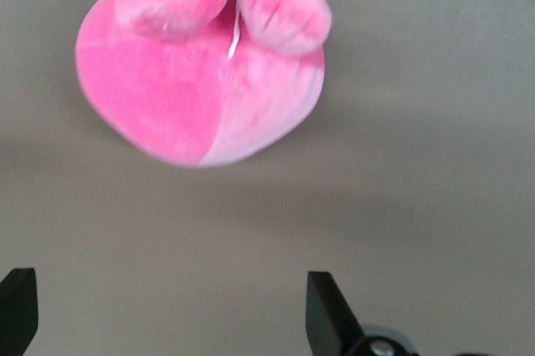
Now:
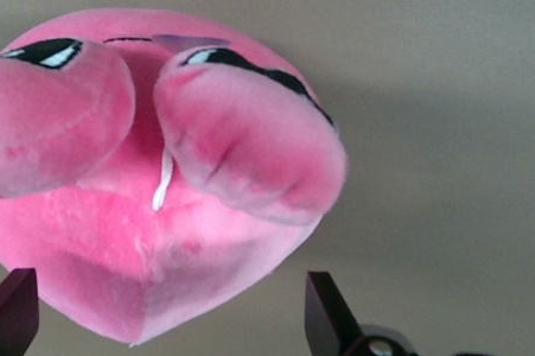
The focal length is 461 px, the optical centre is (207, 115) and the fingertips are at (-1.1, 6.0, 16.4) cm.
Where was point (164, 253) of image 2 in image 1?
[233, 84]
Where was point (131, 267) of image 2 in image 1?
[214, 92]
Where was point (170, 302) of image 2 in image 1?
[233, 118]
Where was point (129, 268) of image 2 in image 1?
[214, 92]
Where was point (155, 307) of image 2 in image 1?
[225, 120]
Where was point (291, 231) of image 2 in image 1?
[299, 90]
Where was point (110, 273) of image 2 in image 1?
[201, 97]
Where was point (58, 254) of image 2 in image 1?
[168, 89]
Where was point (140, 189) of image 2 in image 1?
[221, 46]
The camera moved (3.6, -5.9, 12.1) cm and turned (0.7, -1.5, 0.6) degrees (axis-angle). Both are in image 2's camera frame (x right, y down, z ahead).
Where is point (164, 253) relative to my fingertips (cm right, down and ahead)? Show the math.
In image 1: (233, 84)
Lens distortion: small
With the camera's turn undone = (233, 84) rotated by (-0.7, 1.5, -0.6) degrees = (245, 89)
Disparity in y = 89 - 253 = -164 px
Pixels from centre = 89 - 115 = -26 px
Depth = (focal length * move down - pixels from centre * move ahead) / disparity = (461 * (-5.9) - (-26) * 12.1) / (-164) = (-2719.9 - (-314.6)) / (-164) = -2405.3 / (-164) = 14.7 cm
Right of the camera = (x - centre x) * depth / focal length = (164 - 207) * 14.7 / 461 = -1.4 cm
Down from the camera = (y - centre y) * depth / focal length = (253 - 115) * 14.7 / 461 = 4.4 cm
From the fingertips = (right, down, depth) - fingertips = (-1.4, 4.4, 14.7) - (-1.1, 6.0, 16.4) = (-0.3, -1.6, -1.7) cm
If I closed now, would that point be between the fingertips? maybe
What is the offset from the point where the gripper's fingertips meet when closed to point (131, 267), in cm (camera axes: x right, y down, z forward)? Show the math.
In image 1: (214, 92)
Lens distortion: small
With the camera's turn undone = (214, 92) rotated by (-0.7, 1.5, -0.6) degrees = (226, 97)
Disparity in y = 97 - 267 = -170 px
Pixels from centre = 97 - 115 = -18 px
Depth = (focal length * move down - pixels from centre * move ahead) / disparity = (461 * (-5.9) - (-18) * 12.1) / (-170) = (-2719.9 - (-217.8)) / (-170) = -2502.1 / (-170) = 14.7 cm
Right of the camera = (x - centre x) * depth / focal length = (131 - 207) * 14.7 / 461 = -2.4 cm
Down from the camera = (y - centre y) * depth / focal length = (267 - 115) * 14.7 / 461 = 4.8 cm
From the fingertips = (right, down, depth) - fingertips = (-2.4, 4.8, 14.7) - (-1.1, 6.0, 16.4) = (-1.3, -1.2, -1.7) cm
If I closed now, would that point be between the fingertips? maybe
